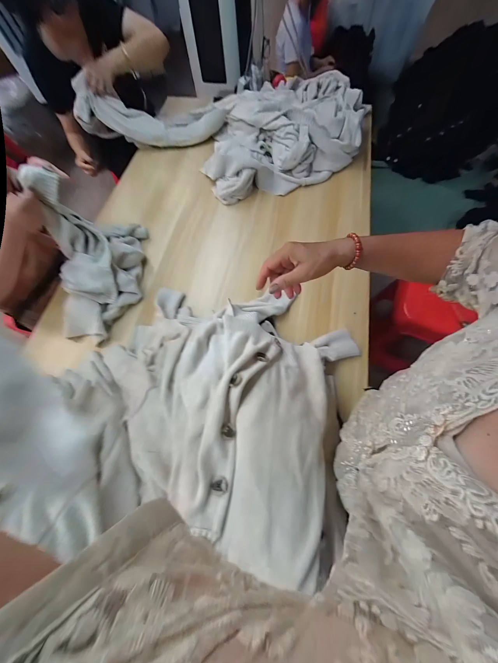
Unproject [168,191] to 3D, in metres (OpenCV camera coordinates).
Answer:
(-0.382, -0.663, 1.089)

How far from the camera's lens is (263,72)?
3.117 feet

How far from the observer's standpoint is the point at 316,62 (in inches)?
61.39

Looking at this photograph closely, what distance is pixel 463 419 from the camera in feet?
0.610

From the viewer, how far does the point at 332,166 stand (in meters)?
0.875

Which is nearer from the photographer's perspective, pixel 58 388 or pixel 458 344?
pixel 458 344

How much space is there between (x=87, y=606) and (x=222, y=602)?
6.1 cm

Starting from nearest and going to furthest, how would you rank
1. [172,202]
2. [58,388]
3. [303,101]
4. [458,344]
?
[458,344], [58,388], [303,101], [172,202]

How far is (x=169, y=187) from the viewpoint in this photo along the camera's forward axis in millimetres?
1072

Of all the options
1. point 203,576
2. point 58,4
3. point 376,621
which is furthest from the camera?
point 58,4

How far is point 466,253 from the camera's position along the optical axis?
309 millimetres

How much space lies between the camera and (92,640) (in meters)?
0.097

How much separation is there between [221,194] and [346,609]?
3.257ft

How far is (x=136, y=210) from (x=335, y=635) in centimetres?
142.9

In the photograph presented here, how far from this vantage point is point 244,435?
383 millimetres

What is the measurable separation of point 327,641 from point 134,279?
2.568ft

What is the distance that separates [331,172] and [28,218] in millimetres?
975

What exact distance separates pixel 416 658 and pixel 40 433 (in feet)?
1.093

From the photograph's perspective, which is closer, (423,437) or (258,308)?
(423,437)

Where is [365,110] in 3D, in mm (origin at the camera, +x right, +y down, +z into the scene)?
(506, -961, 1000)

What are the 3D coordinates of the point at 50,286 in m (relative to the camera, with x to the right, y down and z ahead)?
(-0.706, -0.160, 0.820)

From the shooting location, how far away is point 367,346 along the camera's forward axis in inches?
25.59

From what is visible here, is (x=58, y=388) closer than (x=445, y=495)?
No
